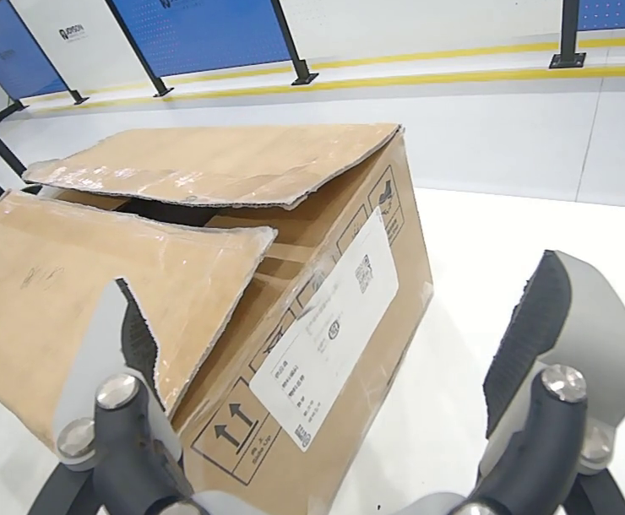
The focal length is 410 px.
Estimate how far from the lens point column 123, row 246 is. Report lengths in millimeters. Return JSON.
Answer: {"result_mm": 235}
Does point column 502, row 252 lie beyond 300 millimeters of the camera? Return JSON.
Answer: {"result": true}
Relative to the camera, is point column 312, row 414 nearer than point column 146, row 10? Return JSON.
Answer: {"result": true}
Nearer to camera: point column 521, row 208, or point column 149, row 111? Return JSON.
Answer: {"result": "point column 521, row 208"}
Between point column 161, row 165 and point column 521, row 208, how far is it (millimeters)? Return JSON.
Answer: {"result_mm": 320}
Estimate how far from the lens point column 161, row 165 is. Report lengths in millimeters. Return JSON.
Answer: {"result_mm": 292}
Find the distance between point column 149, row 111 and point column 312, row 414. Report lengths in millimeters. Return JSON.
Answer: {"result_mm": 3212}
